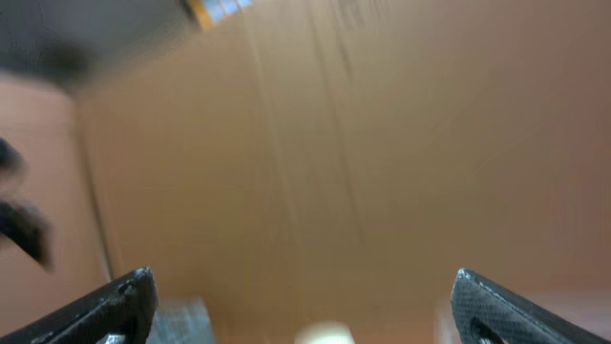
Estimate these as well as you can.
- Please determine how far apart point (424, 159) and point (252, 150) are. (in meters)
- 0.380 m
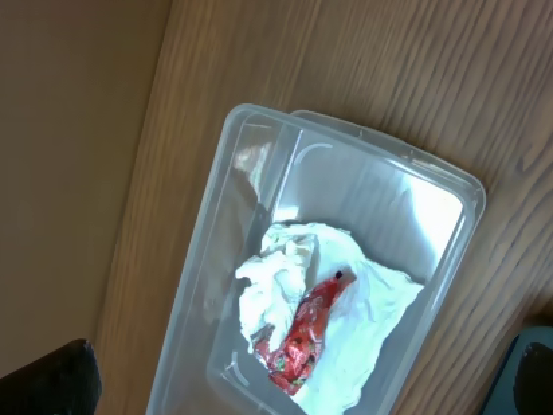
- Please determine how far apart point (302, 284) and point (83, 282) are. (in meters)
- 0.305 m
